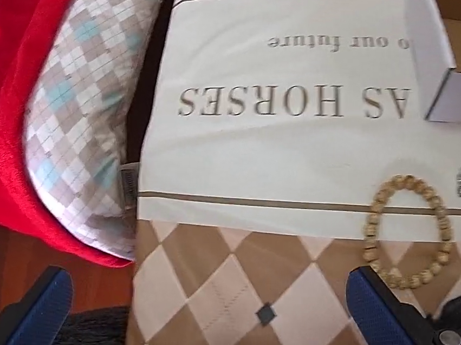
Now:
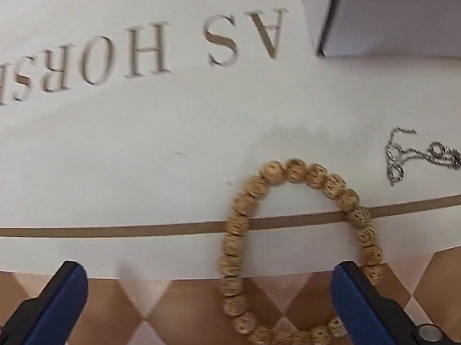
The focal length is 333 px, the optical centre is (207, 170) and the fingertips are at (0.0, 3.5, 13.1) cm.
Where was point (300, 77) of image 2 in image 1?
[415, 130]
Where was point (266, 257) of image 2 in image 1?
[389, 229]
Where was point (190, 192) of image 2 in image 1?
[351, 187]
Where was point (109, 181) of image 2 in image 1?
[302, 175]
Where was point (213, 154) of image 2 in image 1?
[366, 167]
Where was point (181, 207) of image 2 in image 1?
[344, 195]
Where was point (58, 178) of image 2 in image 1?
[265, 168]
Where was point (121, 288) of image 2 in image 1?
[299, 241]
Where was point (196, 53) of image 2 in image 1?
[358, 108]
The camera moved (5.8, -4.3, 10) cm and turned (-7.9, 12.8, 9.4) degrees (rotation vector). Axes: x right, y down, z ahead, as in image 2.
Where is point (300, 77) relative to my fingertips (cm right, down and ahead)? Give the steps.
In image 1: (415, 130)
Lens distortion: too large to triangulate
Depth by eye ≈ 14.2 cm
Right of the camera ≈ 4.2 cm
Down from the camera ≈ -4.2 cm
Offset = (right, down, depth) - fingertips = (4.2, -4.2, 14.2) - (0.0, 3.5, 13.1) = (4.2, -7.7, 1.1) cm
Between the fingers? no
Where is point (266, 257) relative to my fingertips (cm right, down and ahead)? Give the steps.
In image 1: (389, 229)
Lens distortion: significant, but it mostly cancels in the depth
Without the rotation = (389, 229) rotated by (7.9, -12.8, -9.4) degrees = (303, 158)
Shift in y = 158 - 257 = -99 px
Pixels from centre = 158 - 170 = -12 px
Depth = (focal length * move down - pixels from centre * move ahead) / shift = (333 * (-4.3) - (-12) * 10) / (-99) = (-1431.9 - (-120)) / (-99) = -1311.9 / (-99) = 13.3 cm
Right of the camera ≈ 2.4 cm
Down from the camera ≈ 3.6 cm
Offset = (right, down, depth) - fingertips = (2.4, 3.6, 13.3) - (0.0, 3.5, 13.1) = (2.4, 0.1, 0.2) cm
Between the fingers? maybe
